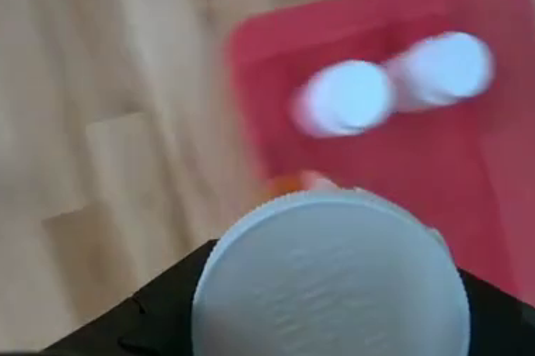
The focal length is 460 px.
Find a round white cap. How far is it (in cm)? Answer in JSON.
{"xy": [348, 93], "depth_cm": 24.3}
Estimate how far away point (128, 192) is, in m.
0.293
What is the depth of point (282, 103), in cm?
30.9
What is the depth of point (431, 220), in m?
0.333
